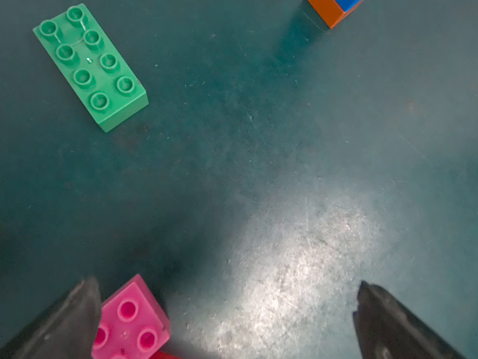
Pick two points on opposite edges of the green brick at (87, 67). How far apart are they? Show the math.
Actual size ~ 3.1 cm
Opposite edges: (68, 81), (116, 48)
Size in the image = sqrt((116 - 68)**2 + (81 - 48)**2) = 58 px
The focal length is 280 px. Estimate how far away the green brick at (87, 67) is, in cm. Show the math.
Depth = focal length * actual size / size in the image = 280 * 3.1 / 58 = 15.0 cm
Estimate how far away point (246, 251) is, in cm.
16.6
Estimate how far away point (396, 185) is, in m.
0.195
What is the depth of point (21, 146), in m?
0.154
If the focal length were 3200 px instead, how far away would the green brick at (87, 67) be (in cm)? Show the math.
Depth = focal length * actual size / size in the image = 3200 * 3.1 / 58 = 171.0 cm
